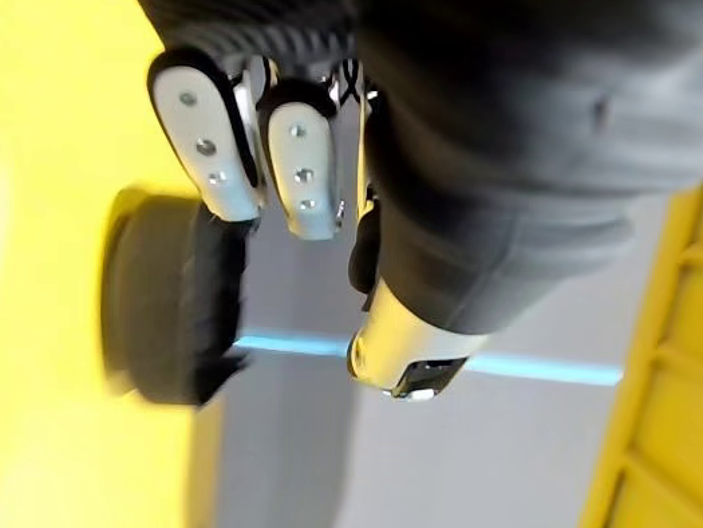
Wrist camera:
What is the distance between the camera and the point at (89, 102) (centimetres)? approximately 22.0 centimetres
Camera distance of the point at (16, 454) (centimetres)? approximately 19.0 centimetres
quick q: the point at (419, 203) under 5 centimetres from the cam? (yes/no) no
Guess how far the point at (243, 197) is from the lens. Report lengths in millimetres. approximately 121 millimetres
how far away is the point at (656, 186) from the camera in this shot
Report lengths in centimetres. approximately 6.1 centimetres
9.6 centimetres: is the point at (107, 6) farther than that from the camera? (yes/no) yes
